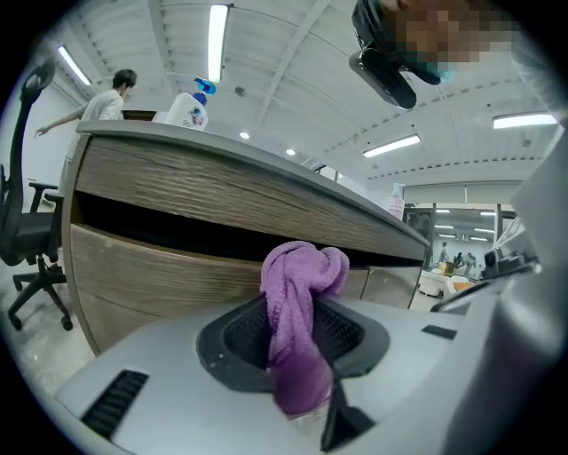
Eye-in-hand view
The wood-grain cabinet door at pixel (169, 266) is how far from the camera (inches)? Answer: 3.2 in
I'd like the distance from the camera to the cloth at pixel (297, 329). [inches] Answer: 3.1 in
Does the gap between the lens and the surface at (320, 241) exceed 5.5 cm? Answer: Yes
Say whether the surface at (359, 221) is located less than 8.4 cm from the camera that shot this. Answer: No
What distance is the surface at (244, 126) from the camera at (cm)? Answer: 263.4 cm
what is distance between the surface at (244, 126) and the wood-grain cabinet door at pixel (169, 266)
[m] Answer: 3.595 m
